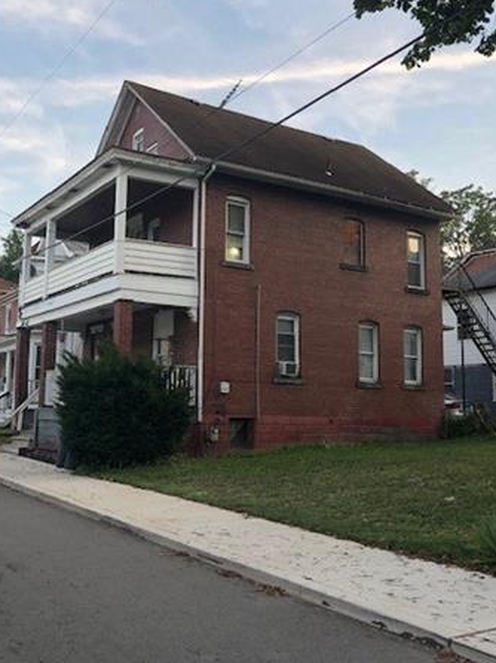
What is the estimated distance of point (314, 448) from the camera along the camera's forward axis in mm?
20372

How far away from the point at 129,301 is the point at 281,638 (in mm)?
13437

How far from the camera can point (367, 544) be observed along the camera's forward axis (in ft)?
28.9

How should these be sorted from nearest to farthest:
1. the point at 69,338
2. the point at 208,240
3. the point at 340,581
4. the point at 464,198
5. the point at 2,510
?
the point at 340,581
the point at 2,510
the point at 208,240
the point at 69,338
the point at 464,198

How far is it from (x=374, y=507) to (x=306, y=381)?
34.3 feet

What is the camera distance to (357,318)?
74.3 ft

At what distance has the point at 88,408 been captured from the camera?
1625cm

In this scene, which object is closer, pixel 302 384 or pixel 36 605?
pixel 36 605

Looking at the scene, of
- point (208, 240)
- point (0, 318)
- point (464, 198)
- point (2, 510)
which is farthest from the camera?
point (464, 198)

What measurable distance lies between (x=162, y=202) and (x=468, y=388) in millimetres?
19051

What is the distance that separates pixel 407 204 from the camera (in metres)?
23.7

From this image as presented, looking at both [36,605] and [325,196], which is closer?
[36,605]

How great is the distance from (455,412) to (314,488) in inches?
620

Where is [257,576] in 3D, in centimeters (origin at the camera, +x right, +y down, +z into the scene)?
(9, 233, 760)

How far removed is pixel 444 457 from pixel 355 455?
2.43 meters

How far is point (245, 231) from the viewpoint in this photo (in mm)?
20656

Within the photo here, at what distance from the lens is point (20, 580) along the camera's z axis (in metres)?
7.34

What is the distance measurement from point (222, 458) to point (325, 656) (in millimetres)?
12947

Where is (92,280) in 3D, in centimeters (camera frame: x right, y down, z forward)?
(-394, -130, 1988)

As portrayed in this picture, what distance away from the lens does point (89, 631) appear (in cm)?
580

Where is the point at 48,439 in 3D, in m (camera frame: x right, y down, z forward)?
(-5.12, 2.76, 20.14)

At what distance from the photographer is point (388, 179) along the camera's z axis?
25613 millimetres

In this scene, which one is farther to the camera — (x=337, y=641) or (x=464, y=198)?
(x=464, y=198)
